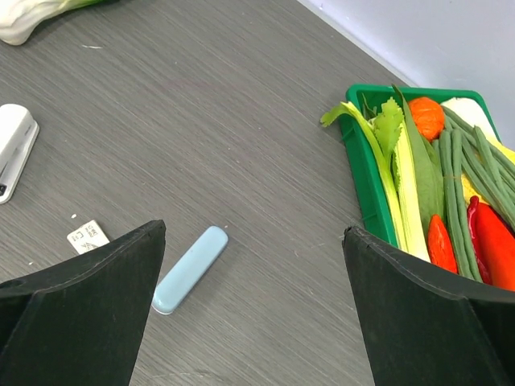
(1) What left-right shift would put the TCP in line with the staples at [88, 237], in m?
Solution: From here, 0.180 metres to the left.
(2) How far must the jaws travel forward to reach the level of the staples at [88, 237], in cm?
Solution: I'd say 9.5 centimetres.
